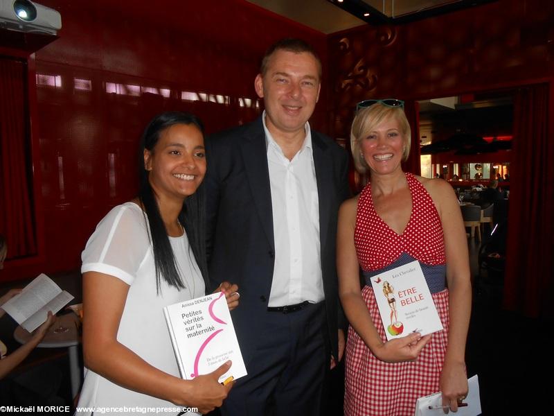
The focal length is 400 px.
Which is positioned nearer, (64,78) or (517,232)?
(64,78)

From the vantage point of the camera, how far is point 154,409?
1324 millimetres

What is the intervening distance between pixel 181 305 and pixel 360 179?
129 cm

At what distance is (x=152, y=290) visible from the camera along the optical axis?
1.24 metres

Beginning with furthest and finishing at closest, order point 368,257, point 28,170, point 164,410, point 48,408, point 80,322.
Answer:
point 28,170, point 80,322, point 48,408, point 368,257, point 164,410

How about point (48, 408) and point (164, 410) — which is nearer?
point (164, 410)

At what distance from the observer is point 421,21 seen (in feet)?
17.8

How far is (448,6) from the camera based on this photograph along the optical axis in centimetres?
380

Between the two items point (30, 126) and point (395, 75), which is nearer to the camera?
point (30, 126)

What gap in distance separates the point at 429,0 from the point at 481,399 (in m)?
4.63

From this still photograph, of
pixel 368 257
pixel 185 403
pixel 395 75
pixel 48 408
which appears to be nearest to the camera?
pixel 185 403

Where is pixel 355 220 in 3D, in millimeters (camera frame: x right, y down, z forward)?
(354, 58, 1784)

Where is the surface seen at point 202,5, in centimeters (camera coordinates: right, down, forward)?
(-90, -246, 480)

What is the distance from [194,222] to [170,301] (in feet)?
1.22

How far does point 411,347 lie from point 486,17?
4.92 metres

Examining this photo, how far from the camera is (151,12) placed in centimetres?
430

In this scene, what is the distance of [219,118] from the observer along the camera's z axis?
5078mm

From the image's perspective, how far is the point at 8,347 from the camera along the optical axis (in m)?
2.96

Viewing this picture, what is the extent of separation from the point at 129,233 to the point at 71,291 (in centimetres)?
311

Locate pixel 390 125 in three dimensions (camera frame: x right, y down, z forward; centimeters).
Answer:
(50, -36, 174)

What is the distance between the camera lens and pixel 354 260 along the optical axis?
5.78 feet

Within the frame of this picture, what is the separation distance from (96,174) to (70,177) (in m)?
0.25

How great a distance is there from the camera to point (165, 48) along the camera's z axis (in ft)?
14.6
